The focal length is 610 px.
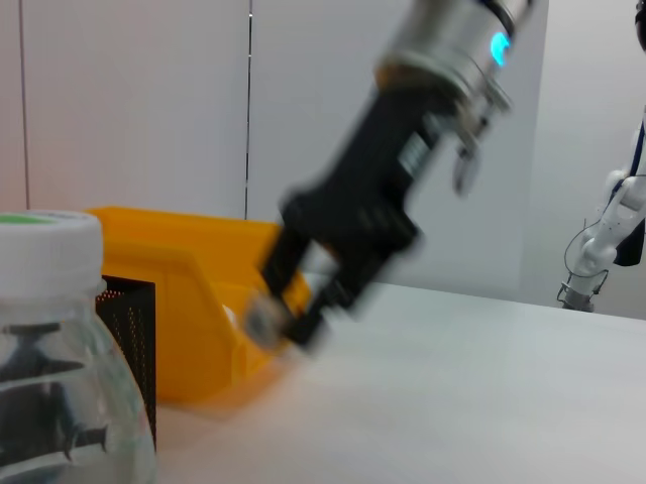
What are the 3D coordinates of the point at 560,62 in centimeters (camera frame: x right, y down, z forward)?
(92.4, -69.4, 235.1)

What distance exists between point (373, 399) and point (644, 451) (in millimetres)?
187

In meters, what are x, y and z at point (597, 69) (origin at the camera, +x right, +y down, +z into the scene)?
(1.045, -0.657, 2.313)

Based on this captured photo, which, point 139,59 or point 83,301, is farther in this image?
point 139,59

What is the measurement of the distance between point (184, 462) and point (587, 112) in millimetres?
2355

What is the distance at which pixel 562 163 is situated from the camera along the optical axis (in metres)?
2.417

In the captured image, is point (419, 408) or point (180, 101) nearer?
point (419, 408)

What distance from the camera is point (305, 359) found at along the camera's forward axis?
55.4 centimetres

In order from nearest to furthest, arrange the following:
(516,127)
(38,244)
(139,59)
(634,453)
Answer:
1. (38,244)
2. (634,453)
3. (139,59)
4. (516,127)

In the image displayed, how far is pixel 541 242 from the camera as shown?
247.3cm

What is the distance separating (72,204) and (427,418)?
0.391 m

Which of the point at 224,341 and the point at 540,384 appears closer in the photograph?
the point at 224,341

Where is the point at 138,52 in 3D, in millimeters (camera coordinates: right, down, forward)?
(-192, -208, 670)

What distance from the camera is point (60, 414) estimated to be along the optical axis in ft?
0.497

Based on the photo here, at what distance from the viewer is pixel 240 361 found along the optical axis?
0.428 meters

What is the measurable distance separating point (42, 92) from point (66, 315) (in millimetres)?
470

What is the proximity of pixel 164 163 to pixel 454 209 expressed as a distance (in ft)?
1.252

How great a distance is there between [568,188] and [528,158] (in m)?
1.784

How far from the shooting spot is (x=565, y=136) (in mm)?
2398

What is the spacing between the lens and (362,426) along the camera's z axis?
0.434m

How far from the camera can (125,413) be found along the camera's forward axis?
16.8 centimetres

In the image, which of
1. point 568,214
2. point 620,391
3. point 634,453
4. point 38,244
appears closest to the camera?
point 38,244

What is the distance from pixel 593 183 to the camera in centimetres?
238.6
